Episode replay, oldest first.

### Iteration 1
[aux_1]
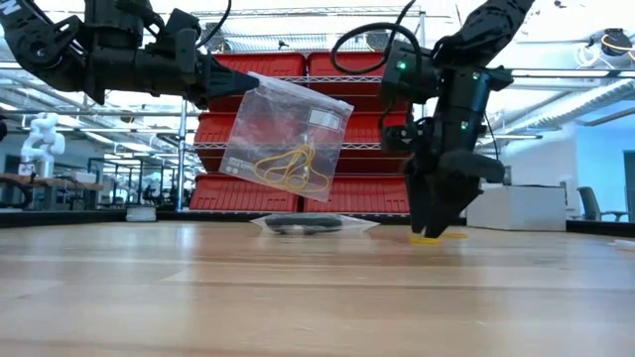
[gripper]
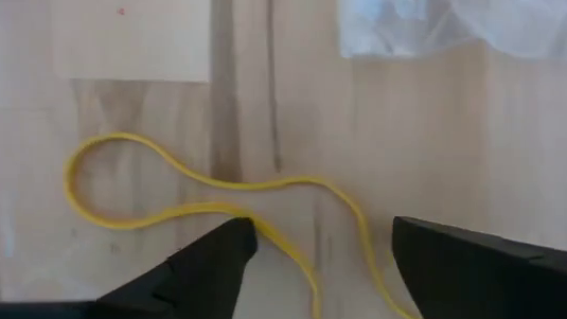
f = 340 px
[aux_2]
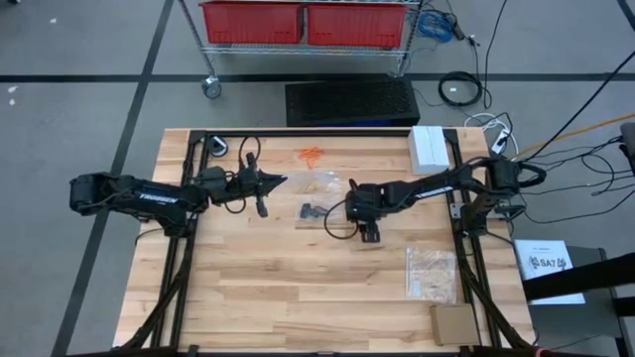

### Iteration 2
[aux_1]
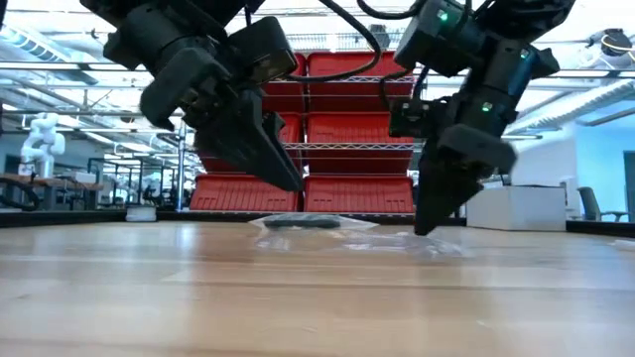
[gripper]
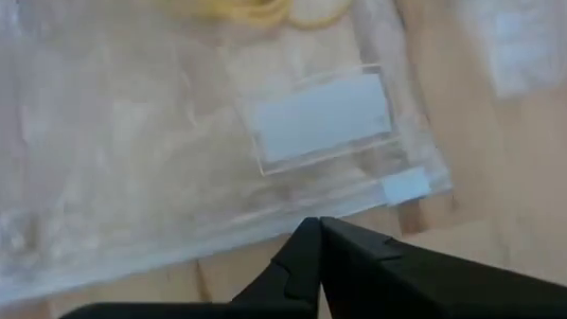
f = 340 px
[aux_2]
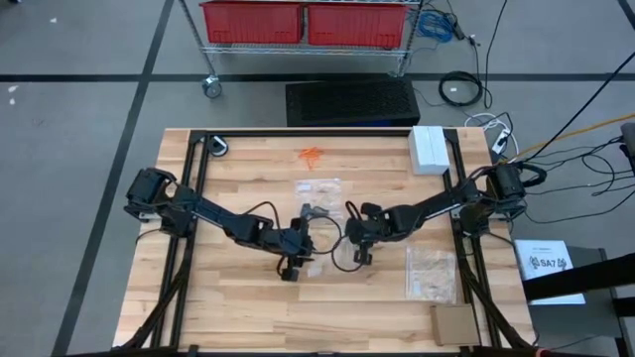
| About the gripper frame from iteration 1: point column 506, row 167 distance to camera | 9.6 centimeters |
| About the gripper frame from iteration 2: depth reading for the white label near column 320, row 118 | 12.2 centimeters |
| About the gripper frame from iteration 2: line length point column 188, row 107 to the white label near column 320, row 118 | 4.7 centimeters |
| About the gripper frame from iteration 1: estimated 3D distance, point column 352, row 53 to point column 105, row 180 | 7.2 centimeters |
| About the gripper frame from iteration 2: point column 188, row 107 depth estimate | 12.1 centimeters |
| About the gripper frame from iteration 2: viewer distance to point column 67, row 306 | 11.0 centimeters |
